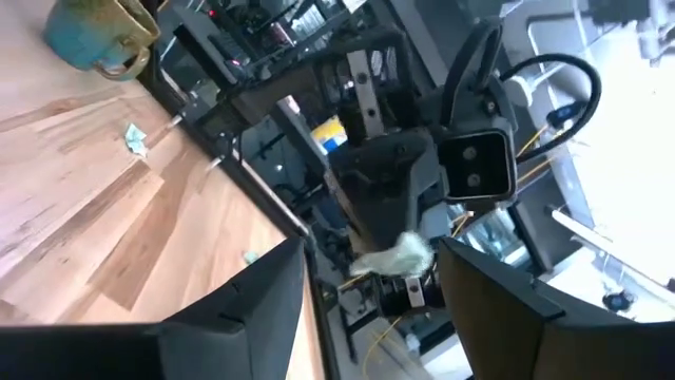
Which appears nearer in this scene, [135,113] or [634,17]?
[135,113]

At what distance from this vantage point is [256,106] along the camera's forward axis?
65.8cm

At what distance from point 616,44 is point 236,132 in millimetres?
3619

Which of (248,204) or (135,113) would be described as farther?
(248,204)

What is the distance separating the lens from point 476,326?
0.267 ft

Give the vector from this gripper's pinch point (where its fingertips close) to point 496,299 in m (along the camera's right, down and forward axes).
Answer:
(0.022, 0.004, -0.037)

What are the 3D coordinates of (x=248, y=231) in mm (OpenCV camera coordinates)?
(-175, 74, 627)

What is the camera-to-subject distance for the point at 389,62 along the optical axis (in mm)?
197

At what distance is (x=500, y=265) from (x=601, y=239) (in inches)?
207.42

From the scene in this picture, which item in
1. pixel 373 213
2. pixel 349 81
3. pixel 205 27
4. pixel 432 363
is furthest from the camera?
pixel 432 363

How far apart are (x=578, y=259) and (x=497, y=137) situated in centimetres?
532.2

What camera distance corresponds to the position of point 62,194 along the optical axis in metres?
0.31

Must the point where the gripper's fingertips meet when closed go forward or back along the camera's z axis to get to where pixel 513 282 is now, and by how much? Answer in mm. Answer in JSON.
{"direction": "back", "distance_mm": 36}

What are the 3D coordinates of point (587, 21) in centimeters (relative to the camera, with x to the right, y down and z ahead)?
(217.8, -151.4, 302.6)

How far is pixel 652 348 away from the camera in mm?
41

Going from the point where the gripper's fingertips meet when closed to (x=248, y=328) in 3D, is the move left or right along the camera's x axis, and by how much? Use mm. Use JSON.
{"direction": "left", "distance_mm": 27}

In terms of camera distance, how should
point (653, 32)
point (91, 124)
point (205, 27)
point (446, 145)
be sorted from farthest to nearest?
point (653, 32) → point (205, 27) → point (91, 124) → point (446, 145)

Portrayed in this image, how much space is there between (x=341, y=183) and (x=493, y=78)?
0.509ft

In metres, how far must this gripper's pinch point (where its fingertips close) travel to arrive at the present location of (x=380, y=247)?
0.03

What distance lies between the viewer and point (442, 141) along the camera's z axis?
0.22 metres

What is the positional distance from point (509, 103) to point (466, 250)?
207 mm

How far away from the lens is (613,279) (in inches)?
165.52

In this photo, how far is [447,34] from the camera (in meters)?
3.13

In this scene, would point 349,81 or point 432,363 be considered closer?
point 349,81

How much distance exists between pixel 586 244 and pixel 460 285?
5.38m

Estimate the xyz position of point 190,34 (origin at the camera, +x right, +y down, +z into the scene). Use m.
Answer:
(-0.489, -0.499, 1.080)

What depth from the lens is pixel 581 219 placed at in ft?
14.35
